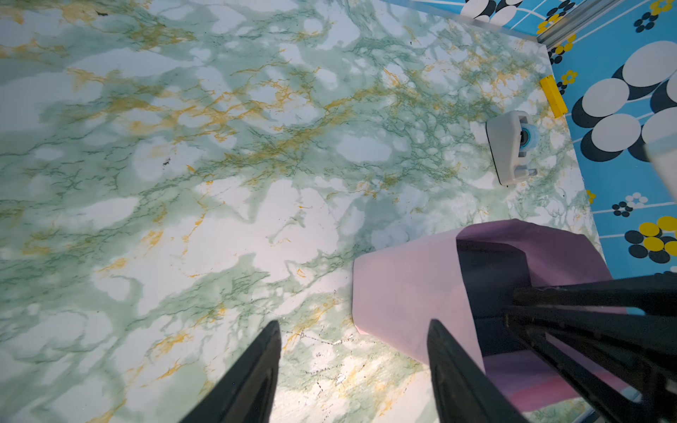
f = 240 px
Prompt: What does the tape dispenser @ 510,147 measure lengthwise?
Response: about 0.113 m

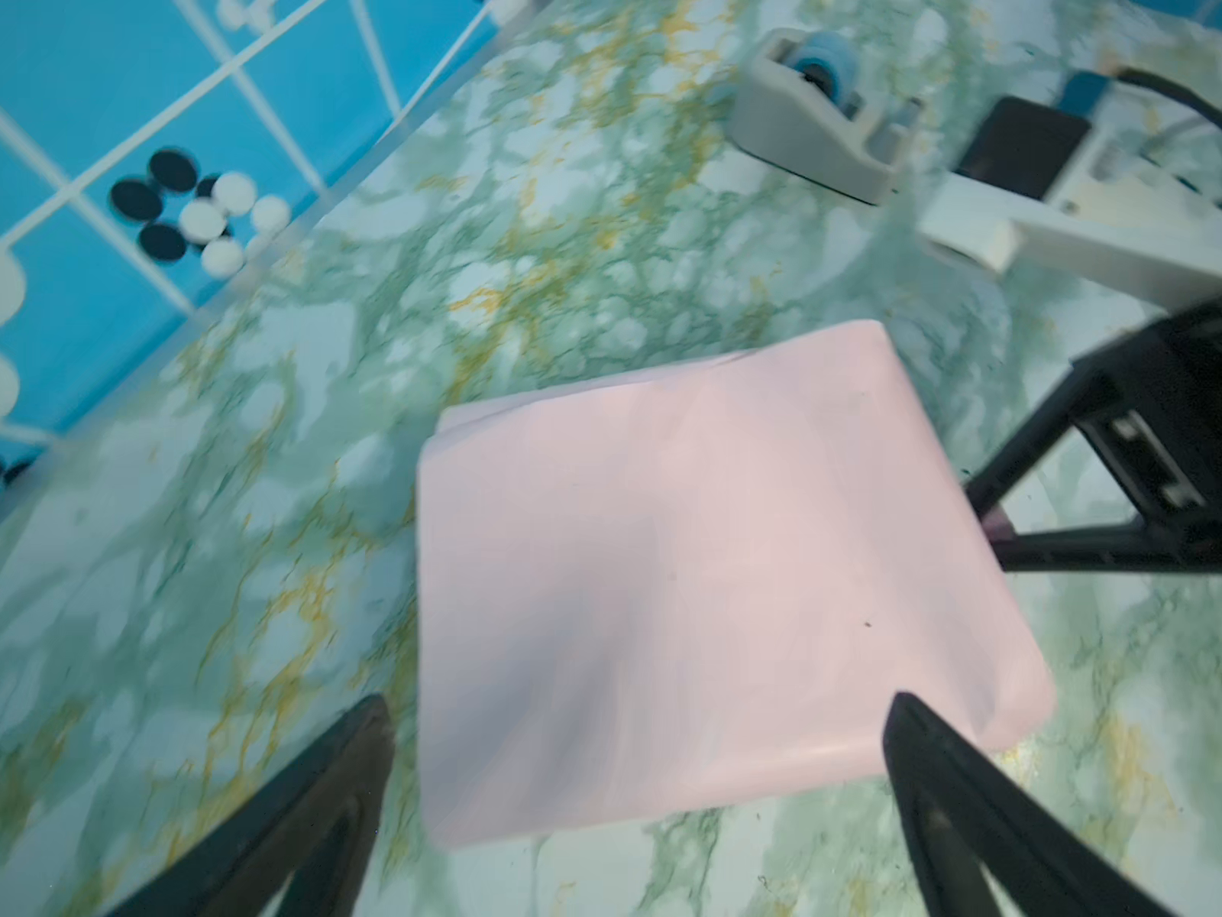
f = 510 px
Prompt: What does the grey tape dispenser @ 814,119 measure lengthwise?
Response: about 0.115 m

